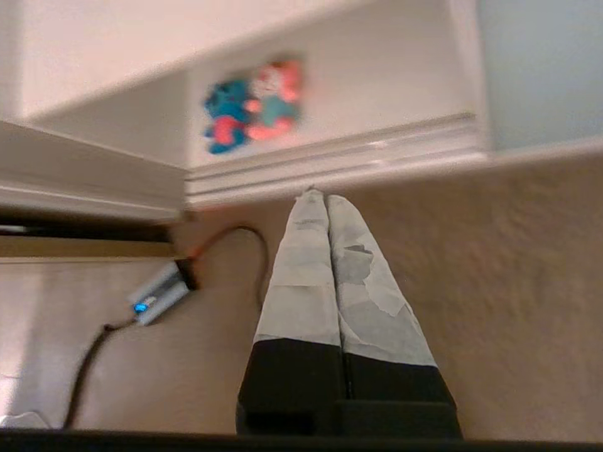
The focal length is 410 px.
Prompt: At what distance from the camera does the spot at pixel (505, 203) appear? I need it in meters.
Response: 0.871

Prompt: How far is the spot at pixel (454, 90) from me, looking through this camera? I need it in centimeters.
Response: 84.9

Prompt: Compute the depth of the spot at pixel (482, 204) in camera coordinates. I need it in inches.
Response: 35.1

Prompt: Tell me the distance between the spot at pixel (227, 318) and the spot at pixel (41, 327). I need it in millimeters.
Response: 901

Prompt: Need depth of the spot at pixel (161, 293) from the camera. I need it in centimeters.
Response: 119.0

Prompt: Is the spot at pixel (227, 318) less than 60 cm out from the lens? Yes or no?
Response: No.

